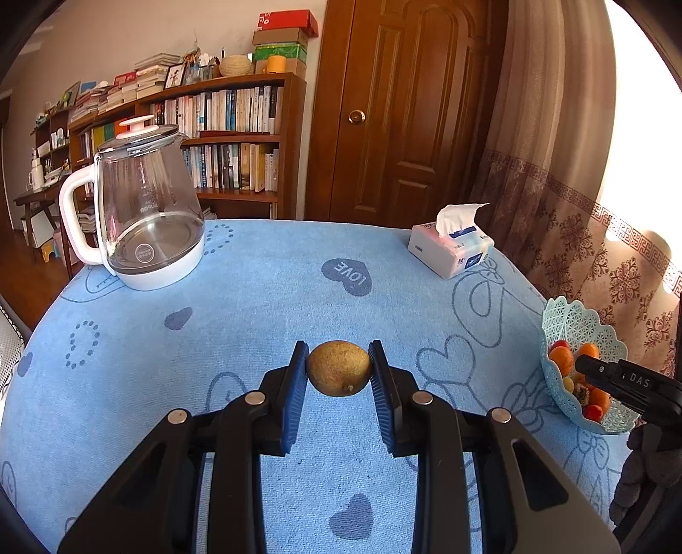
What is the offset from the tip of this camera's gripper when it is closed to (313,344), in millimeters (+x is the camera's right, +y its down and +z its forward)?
(-23, 25, 112)

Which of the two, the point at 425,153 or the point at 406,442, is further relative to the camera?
the point at 425,153

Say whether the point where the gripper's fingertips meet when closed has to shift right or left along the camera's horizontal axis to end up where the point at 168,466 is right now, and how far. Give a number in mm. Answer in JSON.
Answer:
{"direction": "left", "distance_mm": 43}

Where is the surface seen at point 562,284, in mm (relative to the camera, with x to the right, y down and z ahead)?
(720, 13, 616)

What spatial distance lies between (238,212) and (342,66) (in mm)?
861

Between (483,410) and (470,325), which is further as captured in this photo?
(470,325)

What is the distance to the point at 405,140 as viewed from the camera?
1052mm

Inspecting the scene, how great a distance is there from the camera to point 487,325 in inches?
11.33

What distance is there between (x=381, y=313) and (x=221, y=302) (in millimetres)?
177

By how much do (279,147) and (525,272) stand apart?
1.057 meters

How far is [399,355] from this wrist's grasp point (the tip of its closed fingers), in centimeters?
13.2

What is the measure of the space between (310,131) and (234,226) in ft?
2.966

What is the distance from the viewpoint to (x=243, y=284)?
0.978 ft

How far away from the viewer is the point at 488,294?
339 millimetres

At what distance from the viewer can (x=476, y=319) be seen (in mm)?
294

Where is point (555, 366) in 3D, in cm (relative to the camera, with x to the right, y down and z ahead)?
(20.5, 8.1, 17.4)

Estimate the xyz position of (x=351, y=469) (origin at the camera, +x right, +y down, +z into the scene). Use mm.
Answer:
(9, 137, 155)

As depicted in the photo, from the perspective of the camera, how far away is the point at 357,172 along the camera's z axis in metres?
1.162

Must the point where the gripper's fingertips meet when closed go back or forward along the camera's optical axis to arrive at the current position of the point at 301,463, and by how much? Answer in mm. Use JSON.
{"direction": "forward", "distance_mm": 24}

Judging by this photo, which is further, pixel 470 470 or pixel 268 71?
pixel 268 71

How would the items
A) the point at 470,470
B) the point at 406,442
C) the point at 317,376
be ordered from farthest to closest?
the point at 470,470 > the point at 317,376 > the point at 406,442

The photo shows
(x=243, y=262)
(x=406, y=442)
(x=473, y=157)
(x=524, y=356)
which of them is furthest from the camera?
(x=473, y=157)

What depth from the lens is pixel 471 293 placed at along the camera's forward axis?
336mm

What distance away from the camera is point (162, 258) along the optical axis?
25.2cm

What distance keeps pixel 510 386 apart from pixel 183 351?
0.332 m

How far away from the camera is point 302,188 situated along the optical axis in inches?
48.62

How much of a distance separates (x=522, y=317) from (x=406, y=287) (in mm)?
182
